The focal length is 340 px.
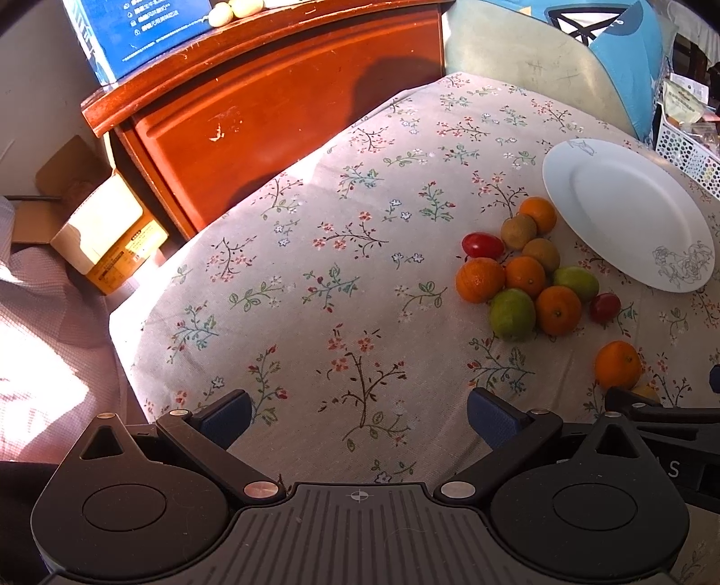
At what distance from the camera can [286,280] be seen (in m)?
0.249

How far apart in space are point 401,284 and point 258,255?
0.121 metres

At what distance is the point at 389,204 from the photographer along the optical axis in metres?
0.277

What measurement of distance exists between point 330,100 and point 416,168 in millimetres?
135

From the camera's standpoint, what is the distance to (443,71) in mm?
421

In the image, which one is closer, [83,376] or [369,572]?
[369,572]

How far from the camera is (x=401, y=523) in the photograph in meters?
0.052

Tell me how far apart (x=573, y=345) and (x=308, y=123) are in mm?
331

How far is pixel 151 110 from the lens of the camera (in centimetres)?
19.9

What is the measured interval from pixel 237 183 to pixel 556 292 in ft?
0.988

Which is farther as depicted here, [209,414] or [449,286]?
[449,286]

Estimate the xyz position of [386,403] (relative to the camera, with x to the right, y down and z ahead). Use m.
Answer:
(0.015, 0.053, 0.187)

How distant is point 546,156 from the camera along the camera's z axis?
0.265 metres

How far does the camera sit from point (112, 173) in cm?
30.5

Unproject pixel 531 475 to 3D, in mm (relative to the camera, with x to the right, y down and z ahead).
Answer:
(37, 36, 60)

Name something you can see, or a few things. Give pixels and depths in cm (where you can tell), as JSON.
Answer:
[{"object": "blue box", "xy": [134, 32]}, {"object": "plate", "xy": [625, 211], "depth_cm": 23.1}, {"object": "red-brown wooden cabinet", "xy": [288, 112], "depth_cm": 29.9}, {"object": "cardboard box", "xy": [104, 229], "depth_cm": 31.5}]

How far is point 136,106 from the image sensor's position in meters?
0.179

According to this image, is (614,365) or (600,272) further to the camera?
(600,272)
